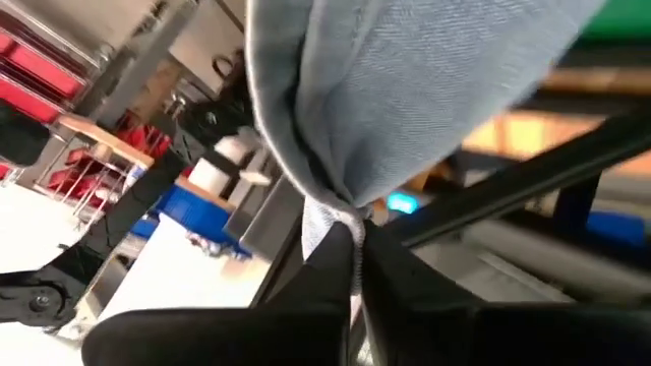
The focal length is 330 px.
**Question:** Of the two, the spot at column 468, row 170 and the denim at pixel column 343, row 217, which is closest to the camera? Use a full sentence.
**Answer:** Between the spot at column 468, row 170 and the denim at pixel column 343, row 217, the one more in the foreground is the denim at pixel column 343, row 217.

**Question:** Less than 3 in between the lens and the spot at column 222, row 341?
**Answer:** yep

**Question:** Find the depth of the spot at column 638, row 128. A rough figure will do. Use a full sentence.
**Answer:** In this image, the depth of the spot at column 638, row 128 is roughly 7 in.

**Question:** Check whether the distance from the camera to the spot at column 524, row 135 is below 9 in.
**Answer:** nope

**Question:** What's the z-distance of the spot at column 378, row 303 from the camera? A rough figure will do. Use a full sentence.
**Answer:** Seen from the camera, the spot at column 378, row 303 lies at a depth of 3 in.

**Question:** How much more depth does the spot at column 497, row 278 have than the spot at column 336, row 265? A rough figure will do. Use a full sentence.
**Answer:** How much farther the spot at column 497, row 278 is than the spot at column 336, row 265 from the camera: 19 in.

